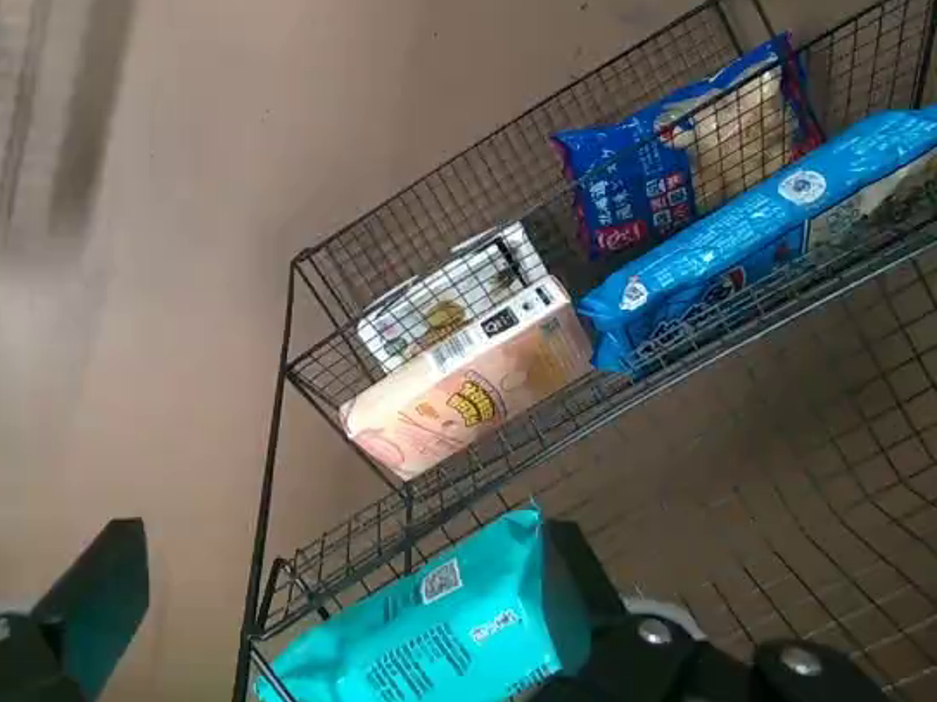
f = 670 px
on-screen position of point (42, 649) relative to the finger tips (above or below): below
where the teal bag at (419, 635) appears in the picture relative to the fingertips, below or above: below
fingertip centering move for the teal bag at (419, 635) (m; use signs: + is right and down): [0.02, 0.07]
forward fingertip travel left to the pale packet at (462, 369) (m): 0.24
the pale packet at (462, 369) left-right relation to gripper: right
